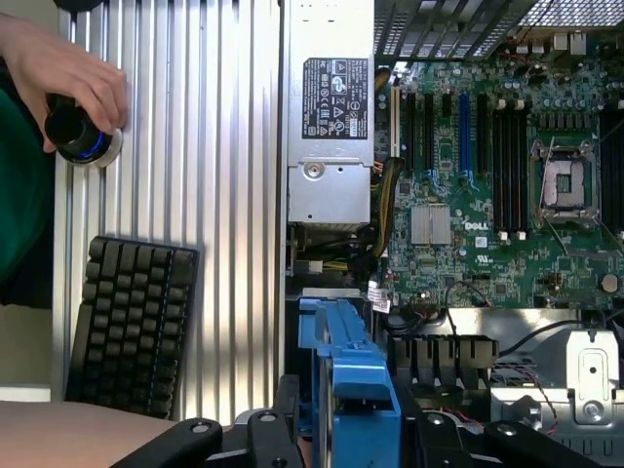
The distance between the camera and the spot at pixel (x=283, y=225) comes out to 28.6 cm.
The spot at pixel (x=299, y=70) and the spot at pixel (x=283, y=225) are 12.0 cm apart.
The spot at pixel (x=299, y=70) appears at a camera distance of 29.3 cm.
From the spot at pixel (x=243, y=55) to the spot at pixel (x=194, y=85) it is 7.0 cm.
